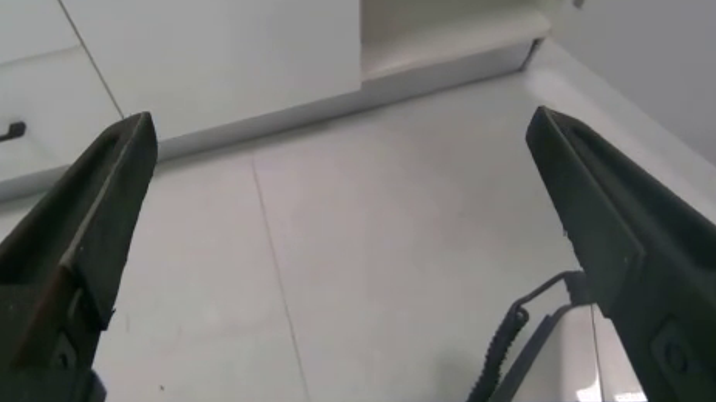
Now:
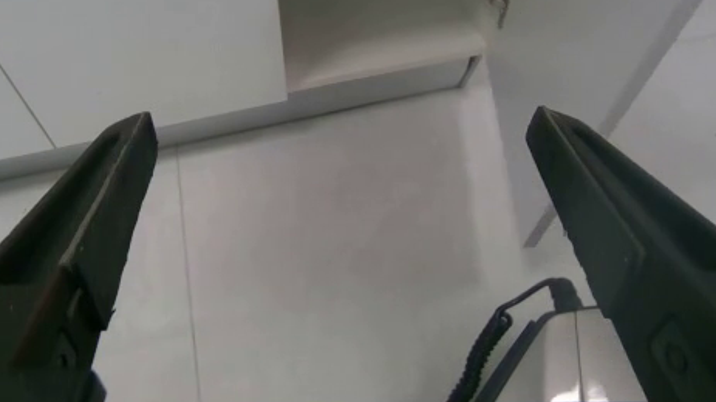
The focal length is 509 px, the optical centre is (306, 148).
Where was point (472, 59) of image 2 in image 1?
[535, 41]
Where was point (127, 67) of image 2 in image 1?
[214, 62]
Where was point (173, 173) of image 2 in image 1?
[250, 167]
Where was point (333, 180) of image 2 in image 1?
[408, 166]
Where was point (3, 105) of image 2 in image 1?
[95, 105]
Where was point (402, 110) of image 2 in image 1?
[468, 96]
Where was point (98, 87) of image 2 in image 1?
[185, 83]
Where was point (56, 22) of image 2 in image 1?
[152, 19]
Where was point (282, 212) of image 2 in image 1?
[362, 200]
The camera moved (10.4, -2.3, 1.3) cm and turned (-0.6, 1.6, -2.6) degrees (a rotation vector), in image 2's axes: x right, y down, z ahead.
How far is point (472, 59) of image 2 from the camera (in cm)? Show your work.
In image 1: (535, 41)
Lens distortion: small
Without the rotation = (535, 41) rotated by (0.6, -1.6, 2.6) degrees = (523, 47)
Shift in x = 523 − 472 = 51 px
Pixels from centre = 523 − 306 = 217 px
Depth = (focal length × move right − pixels from centre × move ahead) / shift = (509 × 10.4 − 217 × 1.3) / 51 = (5293.6 − 282.1) / 51 = 5011.5 / 51 = 98.3 cm
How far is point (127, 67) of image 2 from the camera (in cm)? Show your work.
In image 1: (214, 62)
Lens distortion: small
Without the rotation = (214, 62) rotated by (0.6, -1.6, 2.6) degrees = (203, 52)
Shift in x = 203 − 127 = 76 px
Pixels from centre = 203 − 306 = -103 px
Depth = (focal length × move right − pixels from centre × move ahead) / shift = (509 × 10.4 − (-103) × 1.3) / 76 = (5293.6 − (-133.9)) / 76 = 5427.5 / 76 = 71.4 cm
